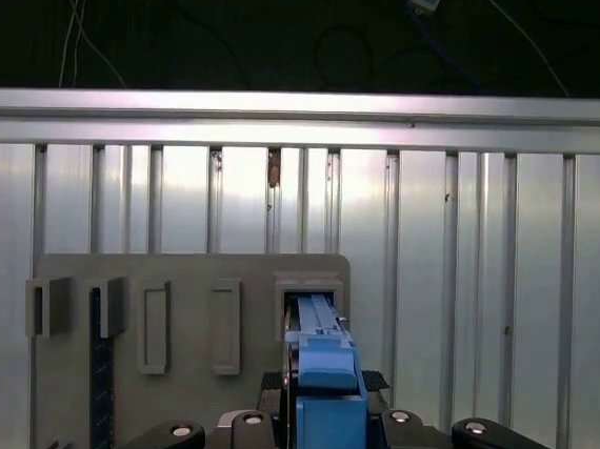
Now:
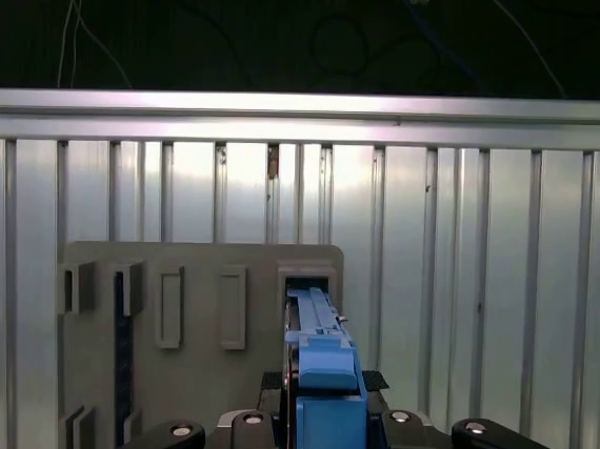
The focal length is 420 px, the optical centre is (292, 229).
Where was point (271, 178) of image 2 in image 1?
[271, 186]
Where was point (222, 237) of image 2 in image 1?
[217, 249]
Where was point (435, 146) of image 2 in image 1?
[454, 150]
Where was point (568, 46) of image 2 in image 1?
[578, 56]
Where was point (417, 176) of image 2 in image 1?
[435, 183]
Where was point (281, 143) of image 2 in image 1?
[283, 147]
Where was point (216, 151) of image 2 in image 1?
[211, 157]
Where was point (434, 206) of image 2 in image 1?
[454, 216]
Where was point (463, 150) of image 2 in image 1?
[487, 155]
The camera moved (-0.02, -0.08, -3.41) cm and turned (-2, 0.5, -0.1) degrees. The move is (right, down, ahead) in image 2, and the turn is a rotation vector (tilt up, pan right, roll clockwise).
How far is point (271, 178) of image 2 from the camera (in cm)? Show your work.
In image 1: (271, 186)
Lens distortion: small
Corrected for the turn = (271, 186) rotated by (2, -0.5, 0.1) degrees = (267, 171)
Parallax in y = 171 - 178 = -7 px, too small to triangulate
Estimated depth ≈ 31.9 cm
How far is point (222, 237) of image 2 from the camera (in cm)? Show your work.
In image 1: (217, 249)
Lens distortion: small
Corrected for the turn = (217, 249) rotated by (2, -0.5, 0.1) degrees = (213, 234)
Parallax in x = 213 - 222 = -9 px, too small to triangulate
Estimated depth ≈ 31.7 cm
